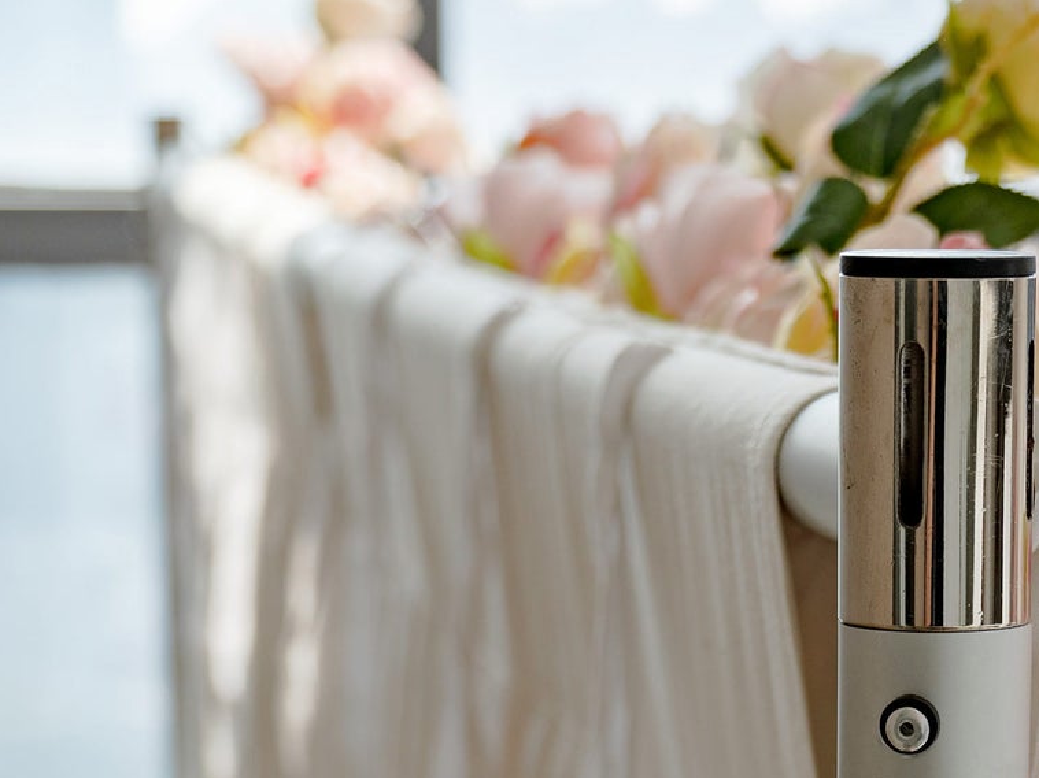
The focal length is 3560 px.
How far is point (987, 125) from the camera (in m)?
0.814
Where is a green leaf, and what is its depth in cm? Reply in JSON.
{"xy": [988, 211], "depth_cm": 77.5}
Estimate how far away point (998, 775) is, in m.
0.569
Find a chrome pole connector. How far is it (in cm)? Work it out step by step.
Position in the image: (935, 436)
Edge pixels: (931, 625), (935, 251)
Span in the image = √((935 − 931)² + (625 − 251)²) = 374 px
Real span ≈ 5.9 cm
Distance = focal length × real span ÷ span in the image = 3560 × 5.9 ÷ 374 = 56.2 cm
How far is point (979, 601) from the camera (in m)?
0.561
